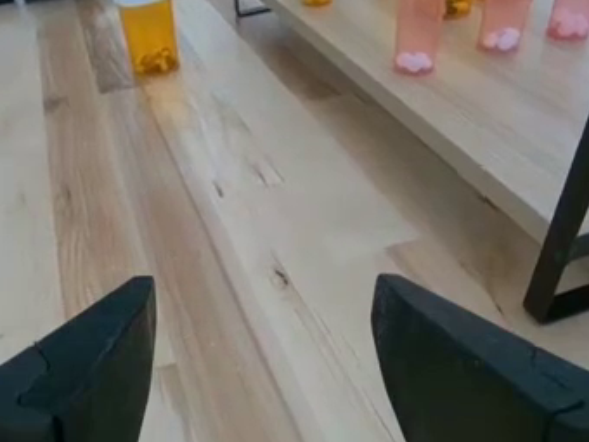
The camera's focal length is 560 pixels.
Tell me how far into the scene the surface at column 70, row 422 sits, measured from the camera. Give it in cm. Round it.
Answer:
6 cm
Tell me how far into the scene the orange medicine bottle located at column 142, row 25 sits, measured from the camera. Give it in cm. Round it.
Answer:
42 cm
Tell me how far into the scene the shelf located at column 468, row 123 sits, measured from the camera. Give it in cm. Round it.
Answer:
28 cm
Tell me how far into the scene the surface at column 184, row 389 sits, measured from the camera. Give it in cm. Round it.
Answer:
22 cm
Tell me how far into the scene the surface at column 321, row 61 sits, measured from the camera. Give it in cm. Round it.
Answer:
45 cm
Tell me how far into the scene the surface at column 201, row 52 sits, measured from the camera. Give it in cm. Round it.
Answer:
47 cm
